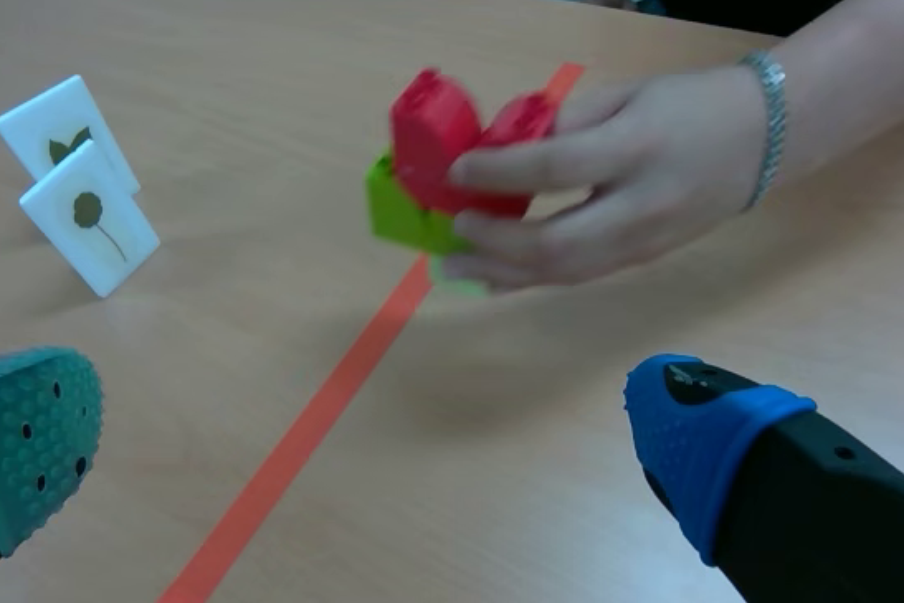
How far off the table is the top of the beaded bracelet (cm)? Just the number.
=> 14.9
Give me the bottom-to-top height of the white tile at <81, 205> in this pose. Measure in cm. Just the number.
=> 8.6
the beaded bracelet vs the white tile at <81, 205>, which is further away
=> white tile
